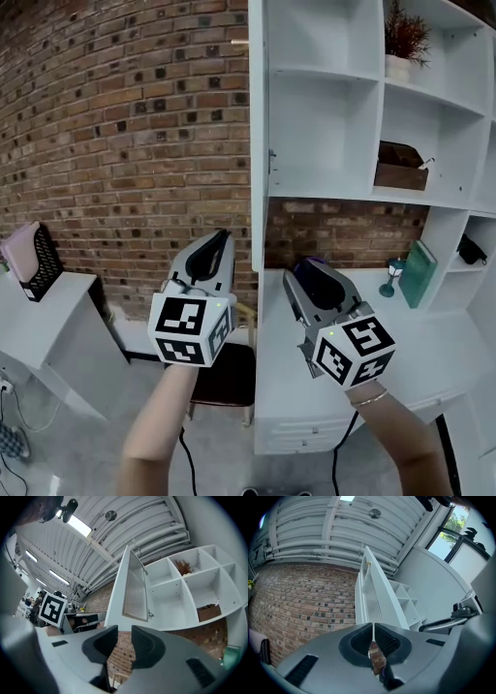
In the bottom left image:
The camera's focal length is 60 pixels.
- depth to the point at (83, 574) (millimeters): 2161
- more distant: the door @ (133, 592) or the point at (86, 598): point at (86, 598)
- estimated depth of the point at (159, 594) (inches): 19.6
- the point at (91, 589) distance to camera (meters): 2.352
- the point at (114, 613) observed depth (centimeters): 16.0
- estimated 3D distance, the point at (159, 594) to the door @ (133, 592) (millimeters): 362
